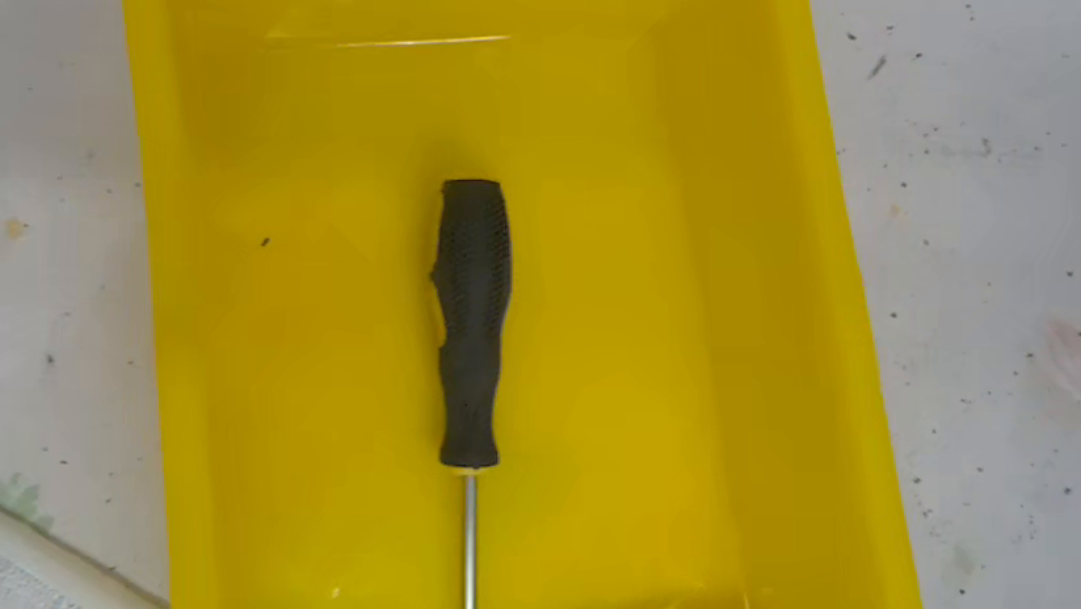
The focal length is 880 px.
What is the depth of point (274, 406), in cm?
26.6
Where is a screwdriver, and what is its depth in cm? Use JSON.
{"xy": [471, 271], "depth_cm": 26.1}
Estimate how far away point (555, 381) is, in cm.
28.3
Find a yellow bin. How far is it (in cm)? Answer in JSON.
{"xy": [374, 36], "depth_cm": 28.4}
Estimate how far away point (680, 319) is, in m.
0.29
